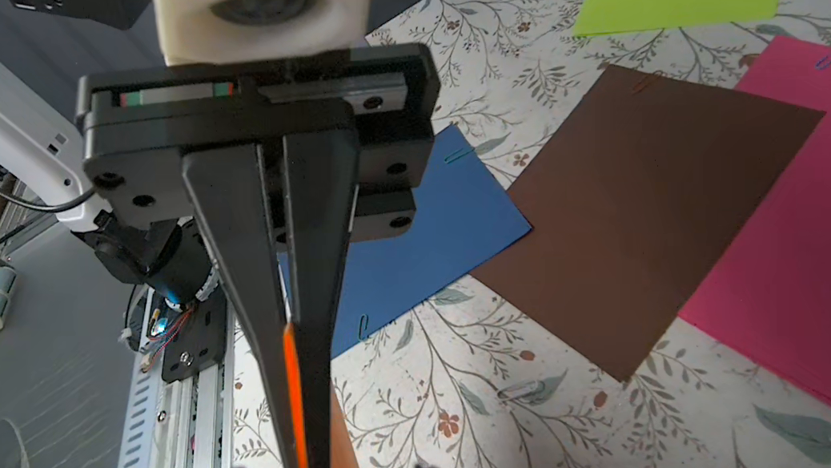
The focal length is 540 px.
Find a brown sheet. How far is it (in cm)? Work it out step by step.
Position in the image: (645, 183)
Opposite edges: (541, 323), (714, 87)
Size in the image = √((714 - 541)² + (323 - 87)²) = 293 px
Real size ≈ 20.7 cm
Depth = focal length · real size / size in the image = 540 · 20.7 / 293 = 38.2 cm
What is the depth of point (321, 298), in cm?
13.1
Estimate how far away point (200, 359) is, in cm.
50.5
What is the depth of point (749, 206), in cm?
33.3
